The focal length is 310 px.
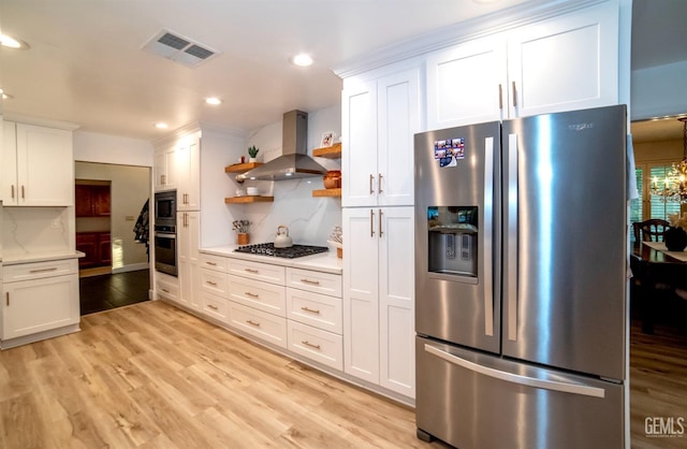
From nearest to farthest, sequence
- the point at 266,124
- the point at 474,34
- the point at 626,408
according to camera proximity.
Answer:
the point at 626,408 < the point at 474,34 < the point at 266,124

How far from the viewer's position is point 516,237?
153 centimetres

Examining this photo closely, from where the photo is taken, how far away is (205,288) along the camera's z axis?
12.7 ft

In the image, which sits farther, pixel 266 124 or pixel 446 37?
pixel 266 124

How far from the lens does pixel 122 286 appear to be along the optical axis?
19.2 ft

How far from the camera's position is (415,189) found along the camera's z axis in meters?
1.86

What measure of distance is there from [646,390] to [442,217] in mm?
2157

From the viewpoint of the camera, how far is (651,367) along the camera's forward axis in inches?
103

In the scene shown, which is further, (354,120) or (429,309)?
(354,120)

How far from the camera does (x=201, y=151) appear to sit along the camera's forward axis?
3.98 m

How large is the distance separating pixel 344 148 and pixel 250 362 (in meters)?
2.08

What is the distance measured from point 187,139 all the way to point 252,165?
1.07 meters

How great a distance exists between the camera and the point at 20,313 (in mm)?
3293

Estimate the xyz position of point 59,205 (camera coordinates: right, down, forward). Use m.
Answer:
(-3.42, -0.23, 3.78)

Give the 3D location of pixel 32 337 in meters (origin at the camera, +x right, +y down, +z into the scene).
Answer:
(-3.37, 1.23, 3.40)

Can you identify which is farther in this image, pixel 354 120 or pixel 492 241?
pixel 354 120

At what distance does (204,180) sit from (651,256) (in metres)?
5.17

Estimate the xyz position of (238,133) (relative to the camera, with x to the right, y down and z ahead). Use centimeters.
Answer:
(-144, -125, 430)

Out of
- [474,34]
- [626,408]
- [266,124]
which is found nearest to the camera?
[626,408]

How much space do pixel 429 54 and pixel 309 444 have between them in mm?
2481

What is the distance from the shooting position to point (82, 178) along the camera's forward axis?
6648 mm

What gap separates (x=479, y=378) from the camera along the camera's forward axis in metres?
1.62

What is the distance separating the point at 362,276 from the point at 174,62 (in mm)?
2083
